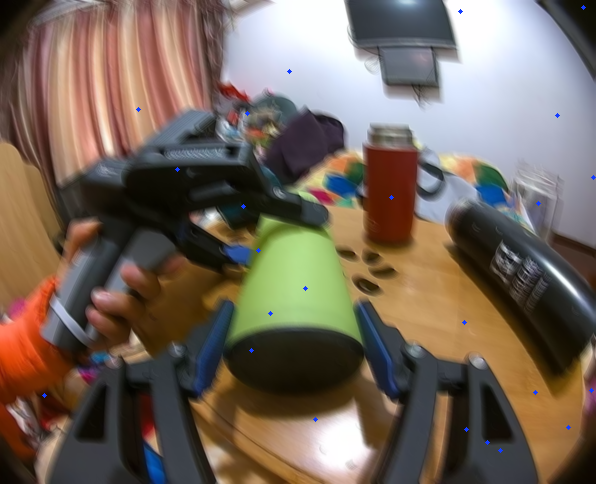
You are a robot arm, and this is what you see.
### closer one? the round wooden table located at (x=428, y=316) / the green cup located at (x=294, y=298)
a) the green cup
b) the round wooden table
a

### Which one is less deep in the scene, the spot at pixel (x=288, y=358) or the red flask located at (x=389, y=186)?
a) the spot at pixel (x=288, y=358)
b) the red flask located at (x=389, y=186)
a

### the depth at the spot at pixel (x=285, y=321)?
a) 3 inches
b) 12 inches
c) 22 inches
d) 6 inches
a

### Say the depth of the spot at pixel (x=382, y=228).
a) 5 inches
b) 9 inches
b

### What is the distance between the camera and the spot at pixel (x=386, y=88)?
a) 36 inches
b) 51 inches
b

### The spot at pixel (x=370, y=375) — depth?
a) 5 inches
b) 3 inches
a

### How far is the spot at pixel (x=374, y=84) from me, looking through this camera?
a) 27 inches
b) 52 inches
b

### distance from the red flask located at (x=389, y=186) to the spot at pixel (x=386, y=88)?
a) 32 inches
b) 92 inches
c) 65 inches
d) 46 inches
c

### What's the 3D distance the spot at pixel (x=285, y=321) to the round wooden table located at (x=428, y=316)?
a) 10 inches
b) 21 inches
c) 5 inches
c

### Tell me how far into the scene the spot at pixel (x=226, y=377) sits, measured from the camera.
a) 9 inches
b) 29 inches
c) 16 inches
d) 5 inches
d

